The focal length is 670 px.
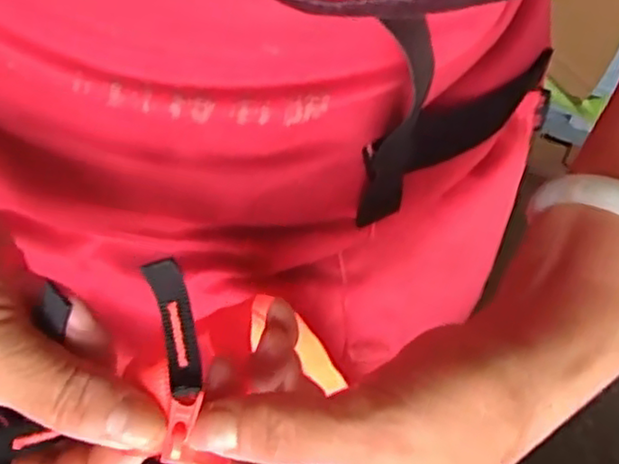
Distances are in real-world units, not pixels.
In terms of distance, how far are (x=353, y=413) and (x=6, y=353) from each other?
0.104 metres

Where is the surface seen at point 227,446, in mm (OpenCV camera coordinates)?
(-26, 67, 209)

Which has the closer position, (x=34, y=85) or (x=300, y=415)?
(x=300, y=415)

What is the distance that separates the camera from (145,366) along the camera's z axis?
22.0 cm

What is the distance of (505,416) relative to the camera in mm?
204

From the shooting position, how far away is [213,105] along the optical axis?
0.247 m

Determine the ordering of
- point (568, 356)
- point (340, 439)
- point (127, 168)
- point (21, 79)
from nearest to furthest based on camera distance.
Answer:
point (340, 439) → point (568, 356) → point (21, 79) → point (127, 168)

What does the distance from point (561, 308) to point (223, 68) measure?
14.2cm

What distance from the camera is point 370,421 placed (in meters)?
0.193

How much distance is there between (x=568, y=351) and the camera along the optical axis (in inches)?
8.57

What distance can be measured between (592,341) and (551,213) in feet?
0.216

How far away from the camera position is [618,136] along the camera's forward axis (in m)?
0.272

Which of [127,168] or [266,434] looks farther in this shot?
[127,168]

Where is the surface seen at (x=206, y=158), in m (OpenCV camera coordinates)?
(-0.041, -0.029, 0.263)

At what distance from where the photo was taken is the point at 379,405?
195mm

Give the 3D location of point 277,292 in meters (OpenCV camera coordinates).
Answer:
(-0.016, 0.030, 0.327)

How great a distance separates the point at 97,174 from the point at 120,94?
0.155ft

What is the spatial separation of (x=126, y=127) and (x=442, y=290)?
199mm

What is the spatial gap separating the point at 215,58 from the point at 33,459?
0.150 m

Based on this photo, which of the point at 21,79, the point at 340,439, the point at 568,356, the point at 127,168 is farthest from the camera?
the point at 127,168

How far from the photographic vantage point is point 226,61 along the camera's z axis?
0.783 feet

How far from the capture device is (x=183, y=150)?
0.851 ft
